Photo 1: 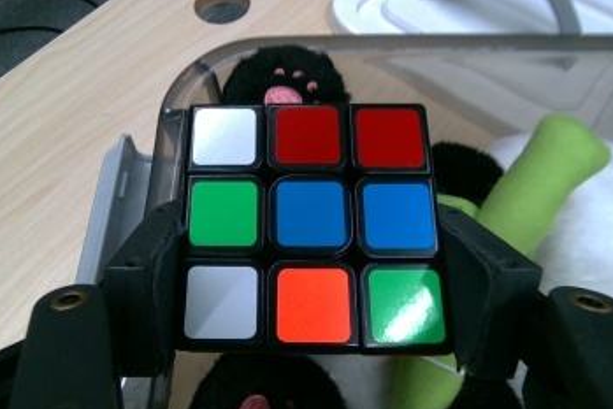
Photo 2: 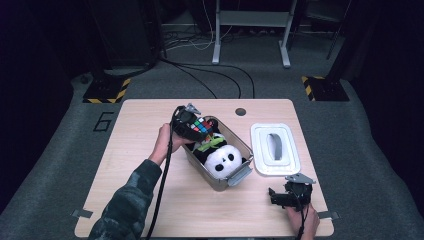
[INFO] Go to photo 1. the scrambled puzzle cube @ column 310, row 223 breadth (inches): 2
